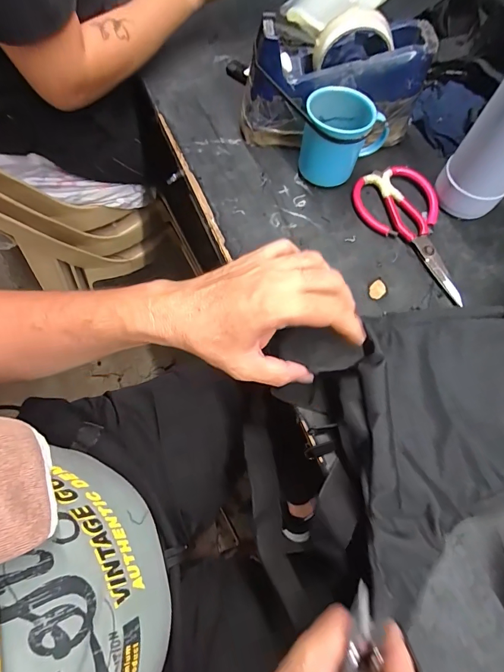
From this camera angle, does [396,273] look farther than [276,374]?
Yes

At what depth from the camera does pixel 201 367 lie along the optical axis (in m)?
0.506

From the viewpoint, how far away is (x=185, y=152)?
464 mm

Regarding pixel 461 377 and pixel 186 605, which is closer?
pixel 461 377

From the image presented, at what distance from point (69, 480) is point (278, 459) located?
221 millimetres

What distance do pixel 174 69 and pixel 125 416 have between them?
0.496 m

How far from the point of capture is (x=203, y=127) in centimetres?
48.9

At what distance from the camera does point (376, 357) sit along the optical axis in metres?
0.319

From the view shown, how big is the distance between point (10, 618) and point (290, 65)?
22.16 inches

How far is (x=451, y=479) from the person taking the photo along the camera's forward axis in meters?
0.320

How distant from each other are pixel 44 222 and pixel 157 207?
9.64 inches

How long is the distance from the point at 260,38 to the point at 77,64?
0.702ft

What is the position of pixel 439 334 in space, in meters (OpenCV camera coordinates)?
(0.190, -0.002, 0.370)

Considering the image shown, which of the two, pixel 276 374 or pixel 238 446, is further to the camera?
pixel 238 446

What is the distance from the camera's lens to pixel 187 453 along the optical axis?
493mm

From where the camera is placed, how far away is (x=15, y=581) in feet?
0.769

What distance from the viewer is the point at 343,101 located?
41.6 cm

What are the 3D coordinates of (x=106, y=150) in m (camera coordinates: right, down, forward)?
(-0.240, -0.307, 0.603)

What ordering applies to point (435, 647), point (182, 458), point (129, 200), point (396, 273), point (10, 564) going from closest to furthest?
point (10, 564) → point (435, 647) → point (396, 273) → point (182, 458) → point (129, 200)

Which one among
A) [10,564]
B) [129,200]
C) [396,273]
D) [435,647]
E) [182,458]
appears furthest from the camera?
[129,200]

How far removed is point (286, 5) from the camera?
565mm

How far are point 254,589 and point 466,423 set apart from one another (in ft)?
0.995

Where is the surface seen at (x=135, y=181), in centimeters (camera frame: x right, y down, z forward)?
(-21.5, -28.5, 67.2)
